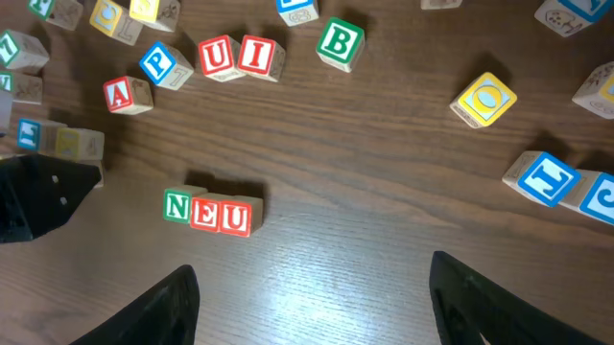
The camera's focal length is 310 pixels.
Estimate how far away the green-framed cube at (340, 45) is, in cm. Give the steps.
Real span ≈ 3.4 cm
Edge pixels: (331, 64), (351, 24)
Span in the image = √((351 − 331)² + (64 − 24)²) = 45 px
Distance = focal length × real span / span in the image = 310 × 3.4 / 45 = 23.4 cm
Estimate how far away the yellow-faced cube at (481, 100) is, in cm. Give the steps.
Real span ≈ 3.1 cm
Edge pixels: (468, 87), (499, 117)
Span in the image = √((499 − 468)² + (117 − 87)²) = 43 px
Distance = focal length × real span / span in the image = 310 × 3.1 / 43 = 22.3 cm
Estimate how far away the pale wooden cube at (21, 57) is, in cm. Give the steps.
Real span ≈ 4.1 cm
Edge pixels: (19, 71), (27, 35)
Span in the image = √((27 − 19)² + (71 − 35)²) = 37 px
Distance = focal length × real span / span in the image = 310 × 4.1 / 37 = 34.4 cm
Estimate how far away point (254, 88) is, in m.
0.299
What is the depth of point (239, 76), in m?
0.296
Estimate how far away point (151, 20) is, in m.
0.286
